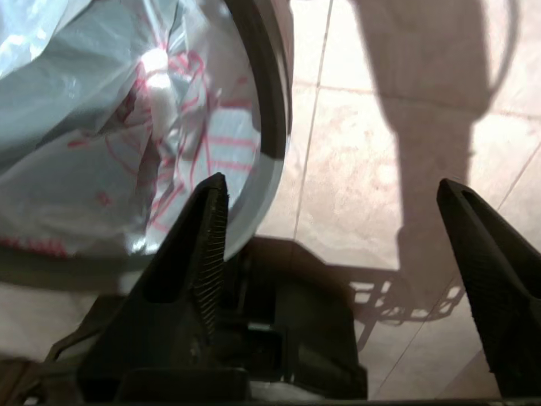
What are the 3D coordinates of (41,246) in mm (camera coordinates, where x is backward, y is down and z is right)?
(-264, 29, -152)

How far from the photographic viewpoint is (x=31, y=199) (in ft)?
0.85

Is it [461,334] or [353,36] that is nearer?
[353,36]

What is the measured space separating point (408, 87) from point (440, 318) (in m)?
0.54

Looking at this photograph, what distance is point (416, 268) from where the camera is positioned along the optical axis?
2.126ft

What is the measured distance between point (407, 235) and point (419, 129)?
0.670 ft

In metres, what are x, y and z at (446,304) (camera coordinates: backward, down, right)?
(-0.713, 0.205, 0.355)

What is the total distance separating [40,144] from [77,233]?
6.4 cm

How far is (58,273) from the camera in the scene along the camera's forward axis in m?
0.27

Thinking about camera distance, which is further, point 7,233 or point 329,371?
point 329,371

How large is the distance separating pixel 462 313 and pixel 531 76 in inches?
20.17

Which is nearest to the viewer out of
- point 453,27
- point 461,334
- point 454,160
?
point 453,27

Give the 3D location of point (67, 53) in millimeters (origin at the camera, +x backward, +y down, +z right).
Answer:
(-250, -96, -129)

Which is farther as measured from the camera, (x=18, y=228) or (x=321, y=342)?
(x=321, y=342)

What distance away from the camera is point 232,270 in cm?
56.3

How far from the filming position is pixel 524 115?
16.81 inches

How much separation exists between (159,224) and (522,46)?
0.41 metres

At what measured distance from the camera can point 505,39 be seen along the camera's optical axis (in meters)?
0.37

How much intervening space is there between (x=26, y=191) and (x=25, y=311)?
76.8 centimetres

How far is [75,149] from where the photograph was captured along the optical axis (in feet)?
0.87

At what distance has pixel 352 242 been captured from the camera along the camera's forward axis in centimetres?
61.7

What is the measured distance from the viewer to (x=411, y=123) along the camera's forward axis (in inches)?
17.92

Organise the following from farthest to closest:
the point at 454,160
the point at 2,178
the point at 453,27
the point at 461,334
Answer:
the point at 461,334 → the point at 454,160 → the point at 453,27 → the point at 2,178
